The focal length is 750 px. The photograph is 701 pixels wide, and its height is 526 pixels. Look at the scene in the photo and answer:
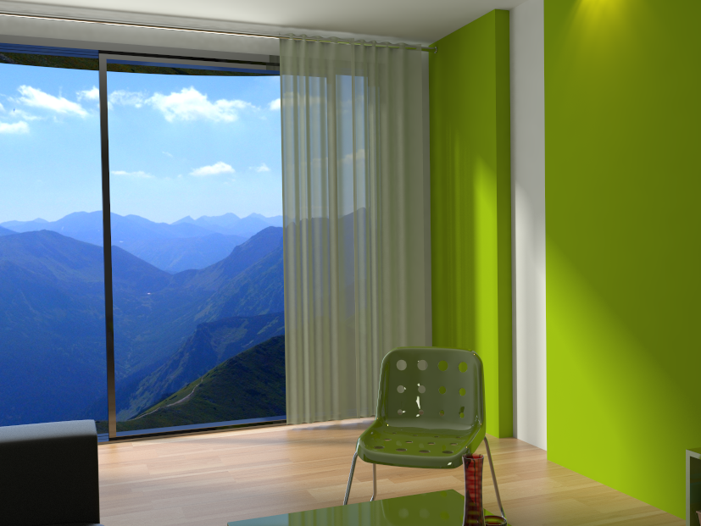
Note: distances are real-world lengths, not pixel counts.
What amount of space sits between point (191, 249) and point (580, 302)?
7.85 m

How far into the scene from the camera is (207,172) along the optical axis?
10.9m

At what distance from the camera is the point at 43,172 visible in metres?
10.2

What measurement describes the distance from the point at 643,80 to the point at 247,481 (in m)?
2.74

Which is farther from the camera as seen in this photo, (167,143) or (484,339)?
(167,143)

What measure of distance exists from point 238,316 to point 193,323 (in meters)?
0.66

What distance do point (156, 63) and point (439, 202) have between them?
2.11 m

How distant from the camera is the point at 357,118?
5.12m

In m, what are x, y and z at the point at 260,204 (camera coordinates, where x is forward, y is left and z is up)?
(11.01, 1.32, 0.86)

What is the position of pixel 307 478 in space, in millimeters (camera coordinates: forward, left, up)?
(3905, 225, -1125)

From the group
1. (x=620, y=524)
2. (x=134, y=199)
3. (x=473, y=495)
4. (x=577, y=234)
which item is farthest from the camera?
(x=134, y=199)

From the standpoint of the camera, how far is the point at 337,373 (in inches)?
199

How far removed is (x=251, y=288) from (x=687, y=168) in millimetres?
8391

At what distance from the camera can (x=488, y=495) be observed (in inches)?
142

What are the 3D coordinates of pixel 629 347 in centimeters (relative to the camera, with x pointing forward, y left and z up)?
(355, -132, -40)

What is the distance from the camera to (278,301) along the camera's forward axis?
11.1m

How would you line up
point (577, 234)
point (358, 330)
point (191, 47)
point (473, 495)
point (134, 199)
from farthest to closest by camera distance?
point (134, 199) > point (358, 330) > point (191, 47) > point (577, 234) > point (473, 495)

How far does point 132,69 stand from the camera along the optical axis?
34.9ft

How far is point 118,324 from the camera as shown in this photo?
1064 cm

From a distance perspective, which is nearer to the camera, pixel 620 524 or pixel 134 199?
pixel 620 524

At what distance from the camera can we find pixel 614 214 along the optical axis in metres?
3.62

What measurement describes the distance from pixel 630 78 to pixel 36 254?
28.7 feet

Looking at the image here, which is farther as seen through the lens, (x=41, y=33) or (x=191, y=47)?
(x=191, y=47)
